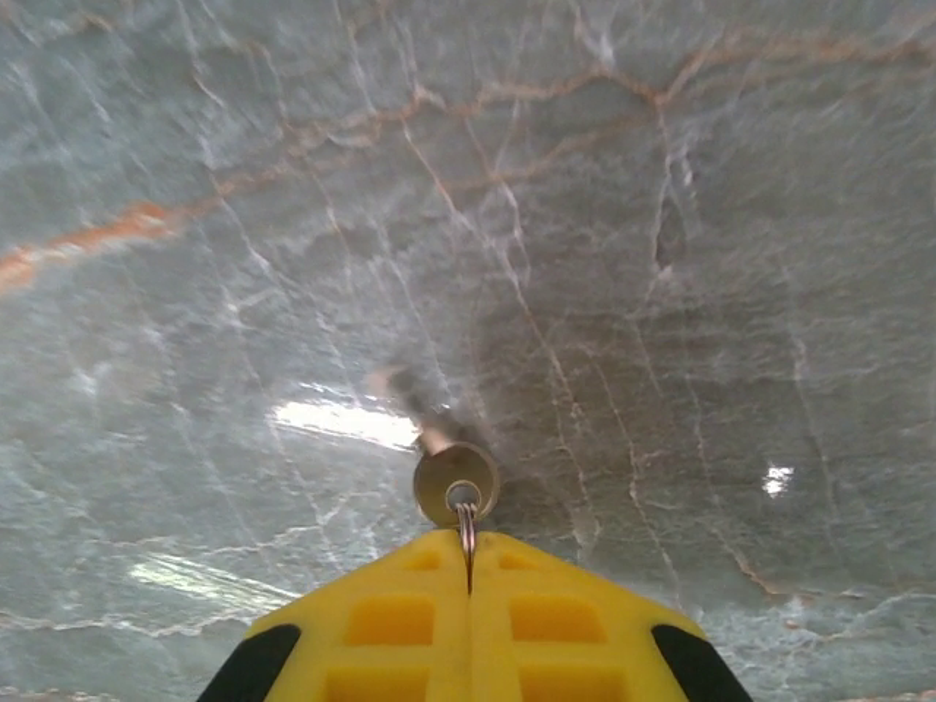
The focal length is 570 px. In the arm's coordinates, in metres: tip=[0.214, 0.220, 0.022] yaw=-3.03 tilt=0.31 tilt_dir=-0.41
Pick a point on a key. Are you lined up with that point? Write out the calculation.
Key: at (455, 481)
Spot straight below the gripper: (487, 534)
Offset right in the picture ~ -0.005 m
Offset up in the picture ~ 0.010 m
Picture right, in the arm's axes = (cos(yaw), sin(yaw)) = (cos(-3.03), sin(-3.03)) = (-0.994, -0.111)
Picture up, in the arm's axes = (-sin(yaw), cos(yaw)) = (0.111, -0.994)
Move = offset right * picture right + offset up * picture up = -0.005 * (-0.994, -0.111) + 0.010 * (0.111, -0.994) = (0.006, -0.009) m
Goal = tip + move = (0.214, 0.220) + (0.006, -0.009) = (0.220, 0.211) m
Distance to move = sqrt(0.006**2 + (-0.009)**2) = 0.011 m
Lined up (within 0.02 m)? 0.011 < 0.02, so yes
